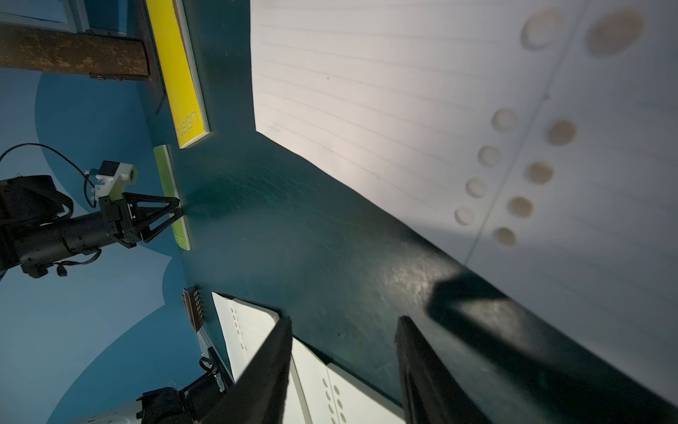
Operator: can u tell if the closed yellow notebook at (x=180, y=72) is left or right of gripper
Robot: left
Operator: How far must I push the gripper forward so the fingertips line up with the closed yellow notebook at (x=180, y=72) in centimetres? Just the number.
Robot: 24
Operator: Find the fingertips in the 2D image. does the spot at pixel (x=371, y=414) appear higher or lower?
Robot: lower
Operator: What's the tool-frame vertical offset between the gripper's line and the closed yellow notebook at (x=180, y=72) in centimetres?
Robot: up by 9
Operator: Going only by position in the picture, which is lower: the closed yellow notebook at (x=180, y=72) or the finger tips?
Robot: the finger tips
